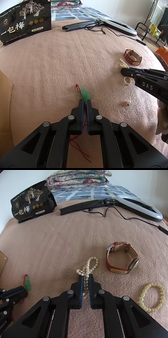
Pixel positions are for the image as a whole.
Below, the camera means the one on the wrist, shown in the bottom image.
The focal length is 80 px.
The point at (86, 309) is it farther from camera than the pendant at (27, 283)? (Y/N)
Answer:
N
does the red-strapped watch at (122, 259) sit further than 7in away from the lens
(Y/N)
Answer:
N
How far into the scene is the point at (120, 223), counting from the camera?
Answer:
approximately 19cm
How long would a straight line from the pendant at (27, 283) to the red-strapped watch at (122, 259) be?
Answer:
approximately 19cm
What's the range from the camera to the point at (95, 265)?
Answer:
approximately 13cm
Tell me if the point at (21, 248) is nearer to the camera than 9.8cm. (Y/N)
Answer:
N
